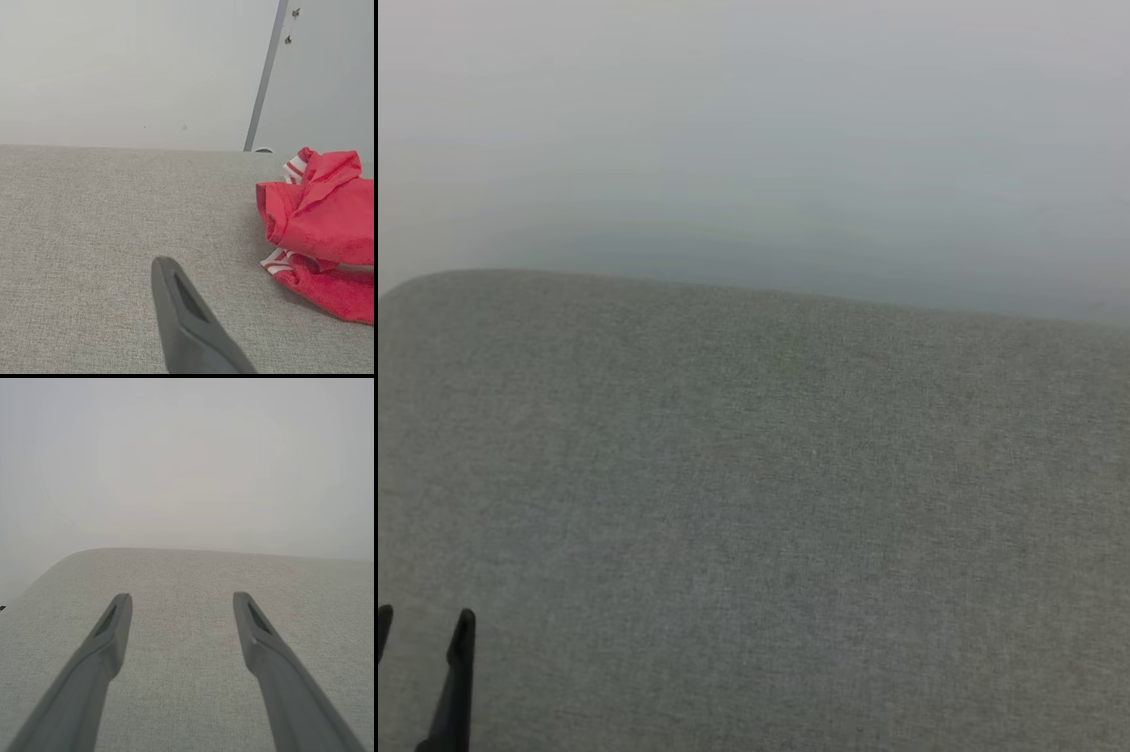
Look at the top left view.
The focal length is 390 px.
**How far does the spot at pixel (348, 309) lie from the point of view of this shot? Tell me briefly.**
0.268m or so.

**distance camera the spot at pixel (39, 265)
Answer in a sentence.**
I'd say 0.252m.

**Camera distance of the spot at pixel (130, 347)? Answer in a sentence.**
It's roughly 0.219m from the lens.

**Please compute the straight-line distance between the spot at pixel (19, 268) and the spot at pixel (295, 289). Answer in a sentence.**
It comes to 0.176m.

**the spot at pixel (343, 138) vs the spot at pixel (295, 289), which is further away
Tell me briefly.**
Farther: the spot at pixel (343, 138)

